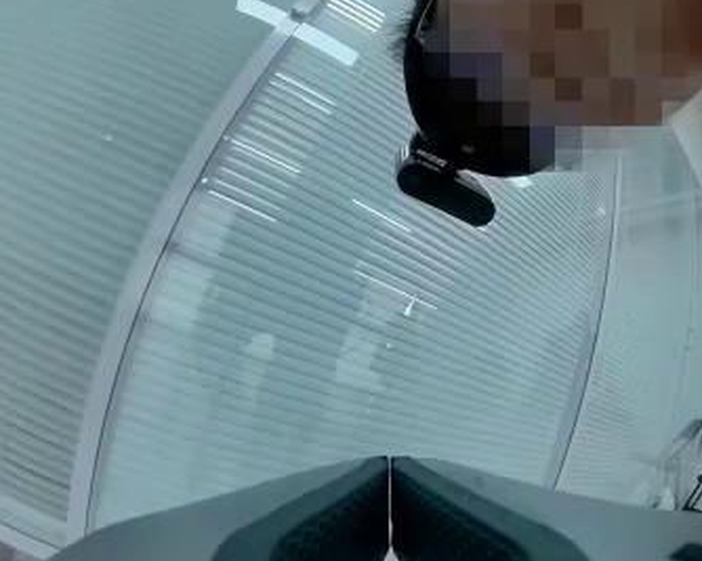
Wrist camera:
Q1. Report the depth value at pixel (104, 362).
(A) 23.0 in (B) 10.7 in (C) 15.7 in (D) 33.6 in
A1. C

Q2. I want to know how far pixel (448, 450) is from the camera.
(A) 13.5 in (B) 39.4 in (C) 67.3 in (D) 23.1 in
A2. D

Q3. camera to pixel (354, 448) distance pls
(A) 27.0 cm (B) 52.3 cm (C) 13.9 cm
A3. B

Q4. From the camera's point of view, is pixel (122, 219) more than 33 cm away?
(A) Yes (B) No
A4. A

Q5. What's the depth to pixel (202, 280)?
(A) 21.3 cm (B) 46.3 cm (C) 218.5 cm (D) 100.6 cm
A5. B

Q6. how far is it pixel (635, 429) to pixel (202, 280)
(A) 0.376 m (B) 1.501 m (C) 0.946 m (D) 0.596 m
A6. B

